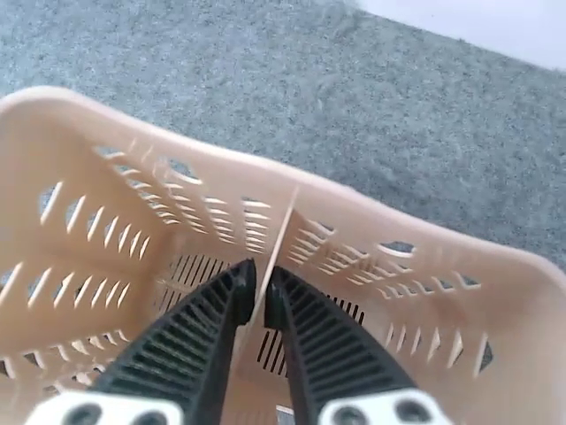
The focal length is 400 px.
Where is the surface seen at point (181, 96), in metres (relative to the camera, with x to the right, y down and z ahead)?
(-0.081, -0.085, 0.295)

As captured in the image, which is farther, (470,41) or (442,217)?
(470,41)

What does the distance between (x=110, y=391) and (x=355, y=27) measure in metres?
0.300

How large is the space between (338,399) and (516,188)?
23.8 cm

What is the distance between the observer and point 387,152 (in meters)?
0.276

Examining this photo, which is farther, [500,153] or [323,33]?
[323,33]

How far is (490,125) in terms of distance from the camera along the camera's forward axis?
0.917ft

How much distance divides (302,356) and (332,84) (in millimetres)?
239

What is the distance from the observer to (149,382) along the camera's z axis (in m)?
0.082

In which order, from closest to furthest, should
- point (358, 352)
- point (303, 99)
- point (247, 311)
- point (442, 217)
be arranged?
point (358, 352)
point (247, 311)
point (442, 217)
point (303, 99)

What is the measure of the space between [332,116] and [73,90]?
0.195 meters

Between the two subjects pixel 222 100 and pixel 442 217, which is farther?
pixel 222 100

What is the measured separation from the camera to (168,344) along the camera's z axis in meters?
0.093

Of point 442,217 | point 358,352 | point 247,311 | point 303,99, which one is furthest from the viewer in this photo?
point 303,99

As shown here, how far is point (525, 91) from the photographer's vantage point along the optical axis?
286 mm

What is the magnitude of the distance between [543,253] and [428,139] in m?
0.103

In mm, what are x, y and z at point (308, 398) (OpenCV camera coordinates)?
(3, 38, 82)

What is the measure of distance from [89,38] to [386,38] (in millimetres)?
229

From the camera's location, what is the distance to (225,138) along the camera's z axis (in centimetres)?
28.4

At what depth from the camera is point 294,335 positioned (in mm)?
99

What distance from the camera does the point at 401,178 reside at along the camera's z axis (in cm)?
27.0

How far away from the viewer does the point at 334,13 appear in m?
0.310

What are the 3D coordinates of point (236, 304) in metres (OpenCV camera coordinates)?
(-0.016, 0.026, 0.115)
